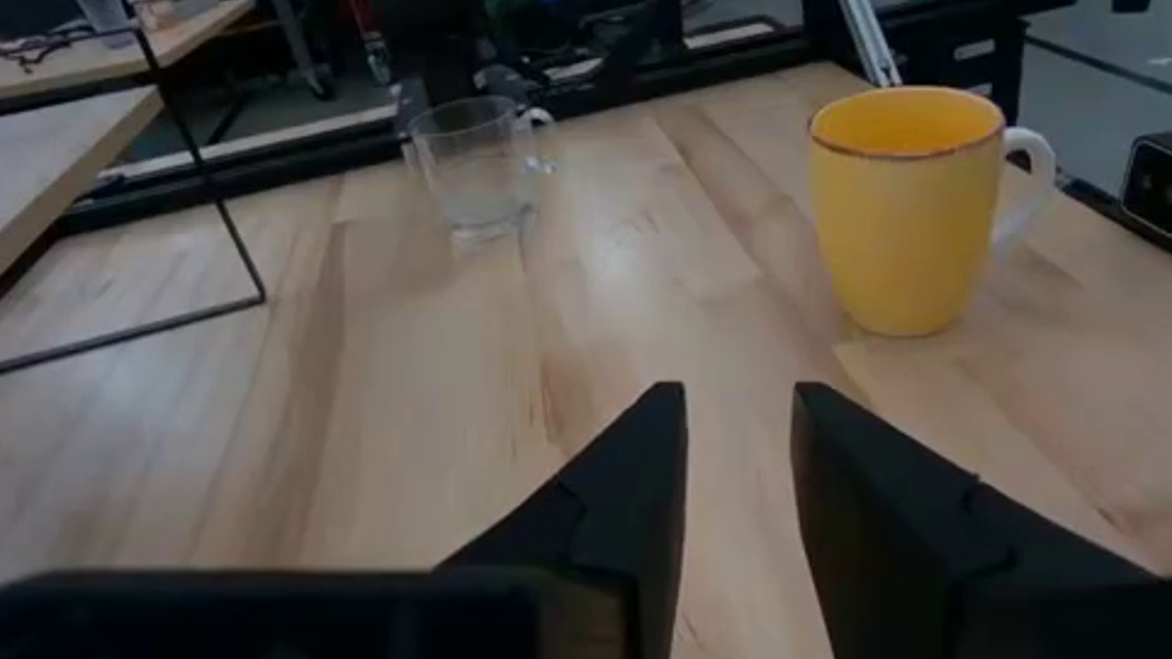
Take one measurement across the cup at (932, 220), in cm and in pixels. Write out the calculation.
True size ~ 12.1 cm
Opposite edges: (932, 88), (932, 331)
Size in the image = 331 - 88 = 243 px
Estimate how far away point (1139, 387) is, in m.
0.343
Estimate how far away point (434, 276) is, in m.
0.522
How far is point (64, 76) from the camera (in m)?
1.814
